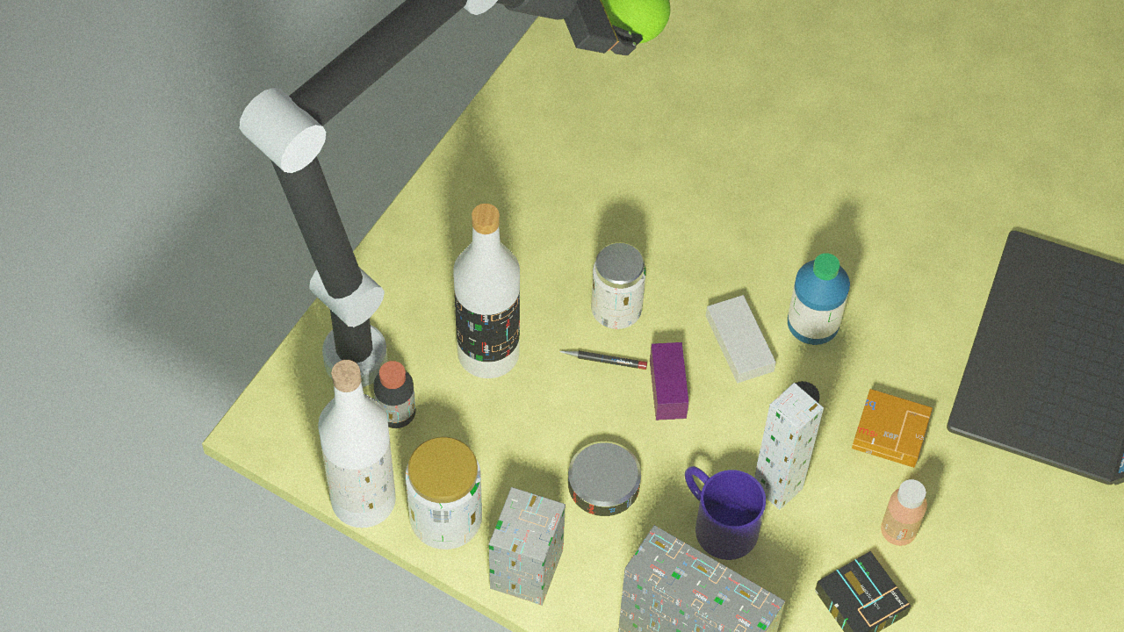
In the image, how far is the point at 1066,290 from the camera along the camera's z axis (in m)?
2.662

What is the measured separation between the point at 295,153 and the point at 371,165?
1.468m

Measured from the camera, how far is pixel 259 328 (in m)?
3.413

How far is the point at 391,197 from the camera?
11.636ft

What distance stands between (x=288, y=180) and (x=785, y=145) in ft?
2.727

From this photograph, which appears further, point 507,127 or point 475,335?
point 507,127

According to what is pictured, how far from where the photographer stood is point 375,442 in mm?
2336

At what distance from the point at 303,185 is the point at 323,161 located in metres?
1.400

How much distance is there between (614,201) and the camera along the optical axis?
8.965ft

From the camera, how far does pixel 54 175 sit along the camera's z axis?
3.556 metres

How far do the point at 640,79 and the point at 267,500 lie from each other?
914 mm

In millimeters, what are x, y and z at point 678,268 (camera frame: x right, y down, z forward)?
(145, -60, 2683)

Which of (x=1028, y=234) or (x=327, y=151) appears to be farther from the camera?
(x=327, y=151)

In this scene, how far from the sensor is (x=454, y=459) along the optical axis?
239.1cm

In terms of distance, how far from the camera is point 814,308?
100.74 inches

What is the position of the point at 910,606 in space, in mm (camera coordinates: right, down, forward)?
(393, 328, 2424)
